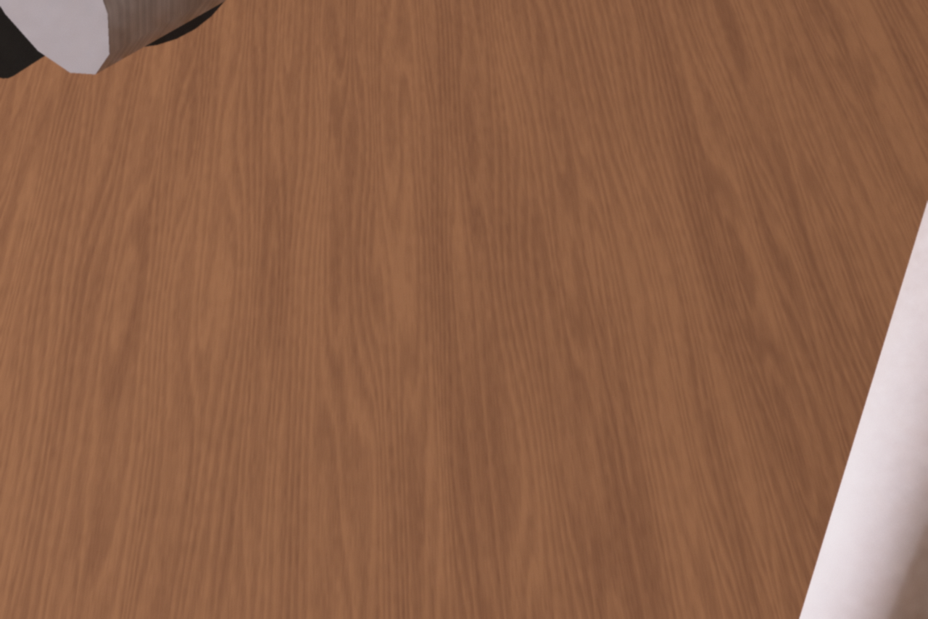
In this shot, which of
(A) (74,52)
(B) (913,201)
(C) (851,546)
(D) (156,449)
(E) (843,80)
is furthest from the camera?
(E) (843,80)

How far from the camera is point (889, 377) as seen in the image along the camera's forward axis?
37.1cm

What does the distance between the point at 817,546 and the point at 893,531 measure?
305 mm

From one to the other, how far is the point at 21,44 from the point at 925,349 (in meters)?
0.296

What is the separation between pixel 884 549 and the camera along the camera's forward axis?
40.9cm

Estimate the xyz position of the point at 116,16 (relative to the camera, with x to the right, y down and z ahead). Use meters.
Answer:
(-0.074, -0.062, 0.275)

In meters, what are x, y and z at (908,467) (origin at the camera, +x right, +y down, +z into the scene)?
(0.131, 0.047, 0.381)

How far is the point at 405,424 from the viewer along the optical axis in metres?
0.746

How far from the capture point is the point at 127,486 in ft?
2.341

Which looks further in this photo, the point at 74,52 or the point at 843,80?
the point at 843,80

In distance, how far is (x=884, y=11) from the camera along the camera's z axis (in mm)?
1033

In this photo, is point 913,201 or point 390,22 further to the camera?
point 390,22

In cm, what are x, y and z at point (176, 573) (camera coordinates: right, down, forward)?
(-15.0, 13.8, 67.7)

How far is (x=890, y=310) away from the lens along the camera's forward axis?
81.3 cm

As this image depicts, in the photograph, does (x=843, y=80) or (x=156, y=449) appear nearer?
(x=156, y=449)

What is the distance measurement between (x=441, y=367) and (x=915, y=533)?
407 millimetres

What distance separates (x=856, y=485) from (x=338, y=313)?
1.468 ft

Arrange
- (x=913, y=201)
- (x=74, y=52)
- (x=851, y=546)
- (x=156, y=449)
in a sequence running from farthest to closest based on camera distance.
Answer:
(x=913, y=201), (x=156, y=449), (x=851, y=546), (x=74, y=52)

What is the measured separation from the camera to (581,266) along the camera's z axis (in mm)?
835

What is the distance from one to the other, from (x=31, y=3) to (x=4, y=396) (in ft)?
1.658

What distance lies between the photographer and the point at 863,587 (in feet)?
1.401

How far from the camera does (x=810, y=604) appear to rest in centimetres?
46.5

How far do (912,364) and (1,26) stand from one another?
301mm
